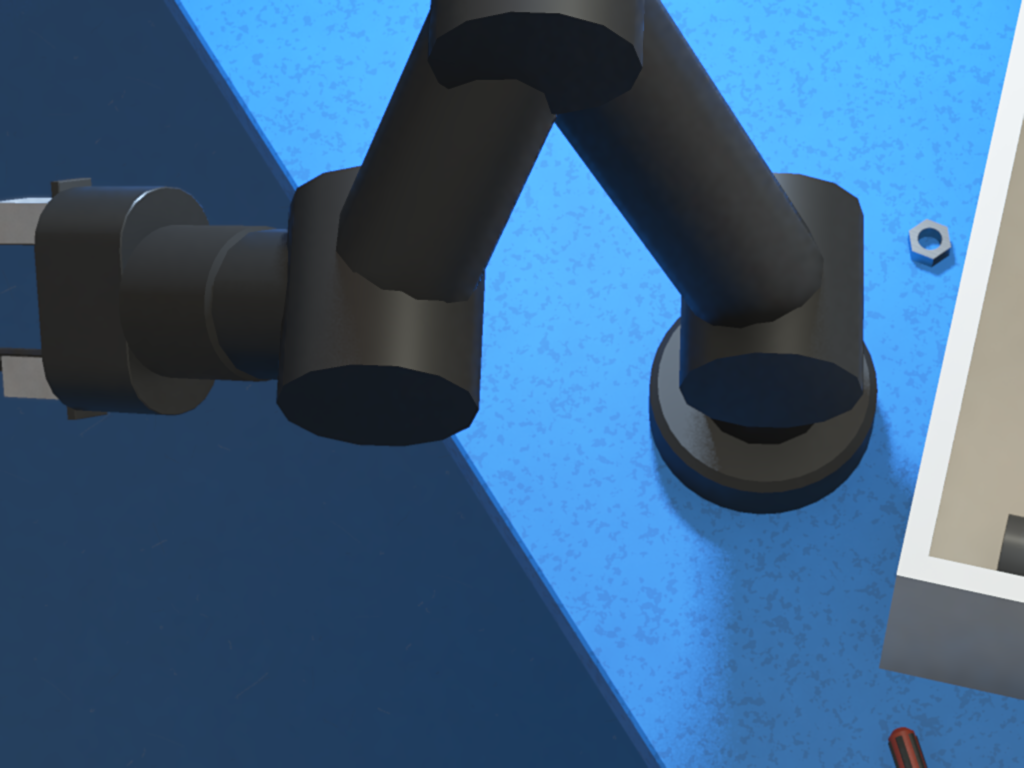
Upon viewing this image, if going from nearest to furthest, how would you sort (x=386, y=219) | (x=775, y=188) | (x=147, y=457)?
1. (x=386, y=219)
2. (x=775, y=188)
3. (x=147, y=457)

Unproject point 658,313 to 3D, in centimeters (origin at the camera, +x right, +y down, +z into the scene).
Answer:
(7.2, -3.5, 205.4)

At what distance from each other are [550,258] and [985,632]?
31.1cm

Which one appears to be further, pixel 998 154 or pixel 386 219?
pixel 998 154

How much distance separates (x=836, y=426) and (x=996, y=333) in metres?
0.11

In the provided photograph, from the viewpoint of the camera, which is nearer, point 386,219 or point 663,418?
point 386,219

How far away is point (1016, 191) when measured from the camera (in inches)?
81.73

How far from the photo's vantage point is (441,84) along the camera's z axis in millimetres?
1642

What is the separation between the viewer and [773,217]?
5.957 feet

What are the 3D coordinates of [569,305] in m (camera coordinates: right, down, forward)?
(0.028, -0.039, 2.057)

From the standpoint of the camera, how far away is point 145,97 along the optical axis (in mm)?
3037

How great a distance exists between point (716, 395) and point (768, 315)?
6.0 cm

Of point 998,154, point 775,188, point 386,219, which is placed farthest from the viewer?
point 998,154

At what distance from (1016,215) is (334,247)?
48.7 cm

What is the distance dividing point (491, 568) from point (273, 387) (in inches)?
8.15

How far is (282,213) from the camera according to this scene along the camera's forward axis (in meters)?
3.00

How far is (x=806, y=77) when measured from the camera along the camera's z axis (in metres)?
2.11

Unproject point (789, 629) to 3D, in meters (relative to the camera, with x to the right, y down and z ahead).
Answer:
(0.132, 0.117, 1.985)

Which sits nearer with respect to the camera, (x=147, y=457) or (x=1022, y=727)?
(x=1022, y=727)

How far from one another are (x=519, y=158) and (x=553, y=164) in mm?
424

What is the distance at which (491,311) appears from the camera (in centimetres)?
205.6

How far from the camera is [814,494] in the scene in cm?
199.7

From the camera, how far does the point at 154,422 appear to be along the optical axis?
9.613 feet
